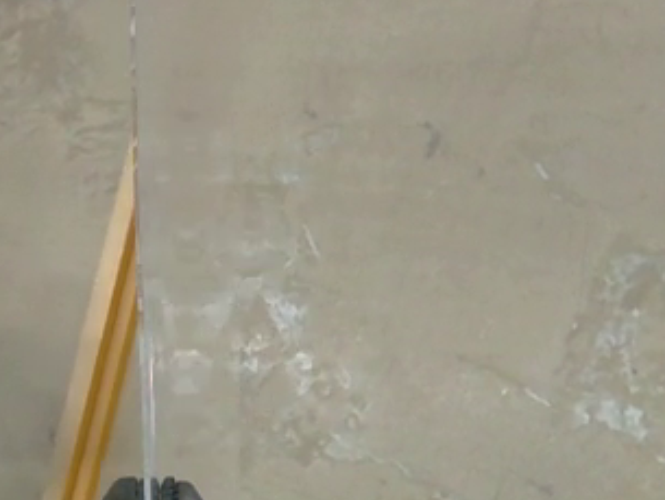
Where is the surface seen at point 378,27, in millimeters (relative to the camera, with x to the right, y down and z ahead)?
(20, -110, 493)

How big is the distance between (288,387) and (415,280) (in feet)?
0.269

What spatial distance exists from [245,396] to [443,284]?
4.55 inches

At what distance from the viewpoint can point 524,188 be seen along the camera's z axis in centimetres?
44.0

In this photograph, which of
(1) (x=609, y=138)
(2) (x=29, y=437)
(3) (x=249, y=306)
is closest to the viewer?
(1) (x=609, y=138)

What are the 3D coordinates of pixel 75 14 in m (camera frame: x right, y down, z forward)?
(-0.165, -0.150, 0.599)

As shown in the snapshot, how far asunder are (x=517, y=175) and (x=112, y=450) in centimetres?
25.8

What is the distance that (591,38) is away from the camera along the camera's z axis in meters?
0.443

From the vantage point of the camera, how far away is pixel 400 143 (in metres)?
0.474

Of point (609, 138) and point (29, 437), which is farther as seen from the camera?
point (29, 437)

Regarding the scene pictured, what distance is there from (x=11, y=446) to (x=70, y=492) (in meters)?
0.058

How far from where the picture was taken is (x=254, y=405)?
0.478 m

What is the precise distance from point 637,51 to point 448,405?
16.9cm

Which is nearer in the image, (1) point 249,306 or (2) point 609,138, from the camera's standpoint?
(2) point 609,138

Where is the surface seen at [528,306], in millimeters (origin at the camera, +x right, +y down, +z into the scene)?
(82, 26, 428)

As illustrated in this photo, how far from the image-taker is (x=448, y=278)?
447 millimetres

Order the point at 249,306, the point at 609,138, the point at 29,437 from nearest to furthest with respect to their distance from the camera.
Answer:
the point at 609,138
the point at 249,306
the point at 29,437

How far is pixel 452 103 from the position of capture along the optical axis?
1.526 ft

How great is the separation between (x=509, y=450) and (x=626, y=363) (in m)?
0.060

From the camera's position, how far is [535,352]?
422 mm

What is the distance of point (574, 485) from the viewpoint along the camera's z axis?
40.2 centimetres

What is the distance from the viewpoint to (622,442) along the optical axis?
1.306 ft
